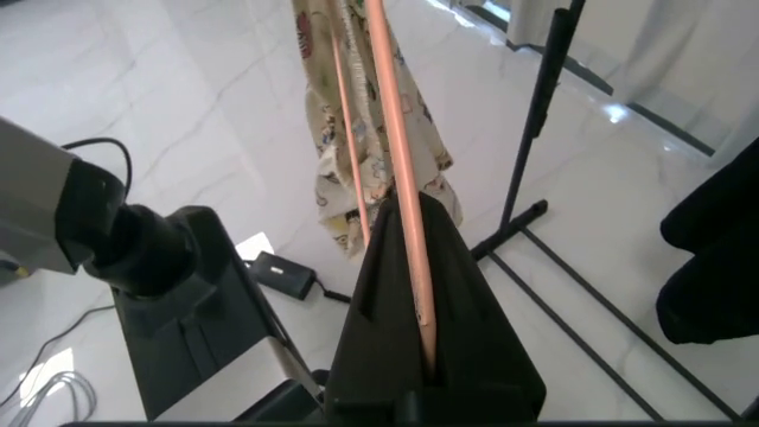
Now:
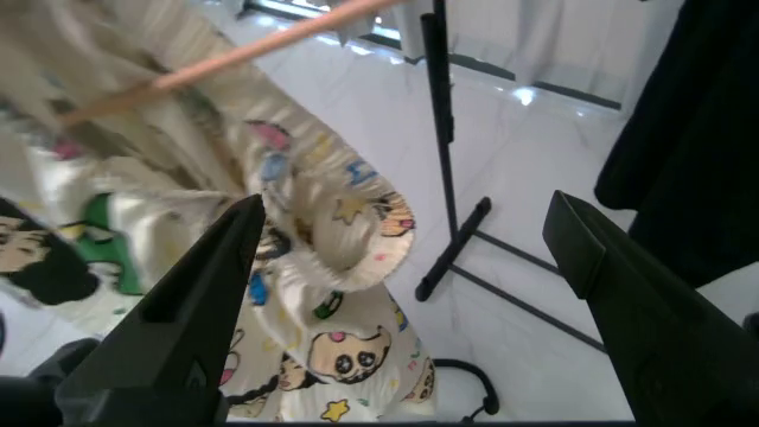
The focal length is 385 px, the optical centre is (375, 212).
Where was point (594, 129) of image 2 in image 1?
[676, 168]
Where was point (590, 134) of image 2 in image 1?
[670, 172]
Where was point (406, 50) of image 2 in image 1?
[511, 34]
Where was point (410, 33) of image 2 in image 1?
[522, 19]
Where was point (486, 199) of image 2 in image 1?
[544, 202]
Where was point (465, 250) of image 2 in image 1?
[508, 243]
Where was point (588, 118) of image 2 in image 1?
[674, 155]
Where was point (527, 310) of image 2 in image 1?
[548, 314]
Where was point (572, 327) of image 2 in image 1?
[586, 343]
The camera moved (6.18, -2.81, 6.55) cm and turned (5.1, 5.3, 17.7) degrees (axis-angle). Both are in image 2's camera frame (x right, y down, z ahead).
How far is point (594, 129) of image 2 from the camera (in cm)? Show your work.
Same point in image 1: (676, 168)
Lens distortion: small
With the camera's turn undone = (676, 168) rotated by (-5.1, -5.3, -17.7) degrees = (599, 126)
Shift in x = 599 - 594 = 5 px, too small to triangulate
Depth by eye: about 134.4 cm
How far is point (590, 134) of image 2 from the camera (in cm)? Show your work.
Same point in image 1: (670, 172)
Lens distortion: small
With the camera's turn undone = (670, 172) rotated by (-5.1, -5.3, -17.7) degrees = (595, 131)
Shift in x = 595 - 590 = 5 px, too small to triangulate
Depth by eye: about 133.6 cm
